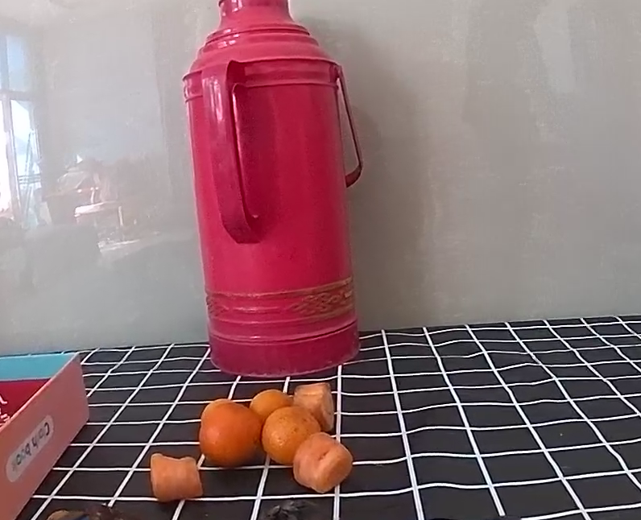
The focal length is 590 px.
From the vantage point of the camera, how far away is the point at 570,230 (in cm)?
64.2

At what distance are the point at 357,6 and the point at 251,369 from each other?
15.87 inches

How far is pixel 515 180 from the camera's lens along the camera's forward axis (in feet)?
2.09

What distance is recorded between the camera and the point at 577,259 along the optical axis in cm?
64.6

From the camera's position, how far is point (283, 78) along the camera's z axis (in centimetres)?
48.5

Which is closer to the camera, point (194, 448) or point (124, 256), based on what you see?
point (194, 448)

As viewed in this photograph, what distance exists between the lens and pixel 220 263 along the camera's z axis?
0.53 metres

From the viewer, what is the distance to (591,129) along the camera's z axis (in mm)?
627

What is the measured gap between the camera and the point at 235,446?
0.35m

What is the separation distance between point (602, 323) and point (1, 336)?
0.71 metres

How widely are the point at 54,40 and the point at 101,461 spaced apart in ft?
1.66

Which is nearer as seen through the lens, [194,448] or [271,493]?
[271,493]

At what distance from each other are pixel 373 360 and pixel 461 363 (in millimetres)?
81

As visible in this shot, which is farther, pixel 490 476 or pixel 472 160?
pixel 472 160

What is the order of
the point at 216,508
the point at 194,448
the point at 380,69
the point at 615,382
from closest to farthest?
the point at 216,508
the point at 194,448
the point at 615,382
the point at 380,69

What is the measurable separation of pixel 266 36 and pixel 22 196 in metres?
0.36

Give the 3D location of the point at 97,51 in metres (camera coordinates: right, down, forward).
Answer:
(-0.250, -0.251, 0.631)

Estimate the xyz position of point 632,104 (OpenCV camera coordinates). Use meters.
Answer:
(0.361, -0.197, 0.621)

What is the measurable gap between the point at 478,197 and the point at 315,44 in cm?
24.7

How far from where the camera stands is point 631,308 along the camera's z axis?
2.131 feet

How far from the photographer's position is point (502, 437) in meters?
0.38

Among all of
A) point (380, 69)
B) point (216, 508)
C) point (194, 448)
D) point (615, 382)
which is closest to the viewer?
point (216, 508)

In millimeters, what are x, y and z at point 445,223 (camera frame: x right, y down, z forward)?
(136, -42, 646)
